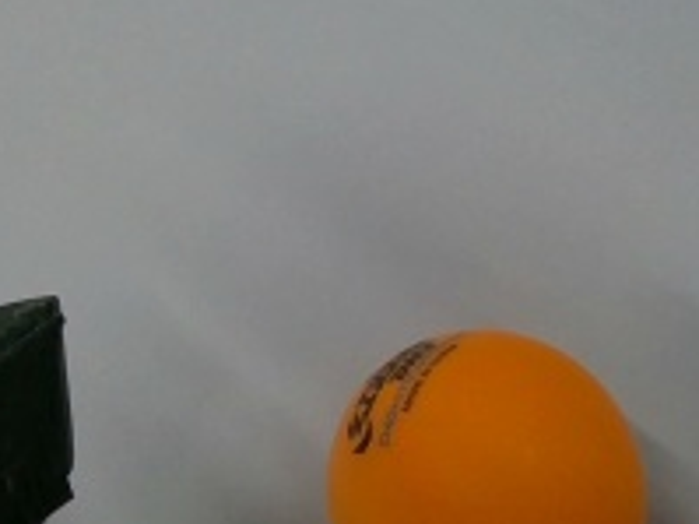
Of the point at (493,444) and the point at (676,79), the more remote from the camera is the point at (676,79).
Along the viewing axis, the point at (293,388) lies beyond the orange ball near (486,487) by 44 mm.
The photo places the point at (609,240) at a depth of 140 mm.
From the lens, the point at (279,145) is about 158 mm away.
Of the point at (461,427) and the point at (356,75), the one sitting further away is the point at (356,75).
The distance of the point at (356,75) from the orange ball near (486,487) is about 107 mm.
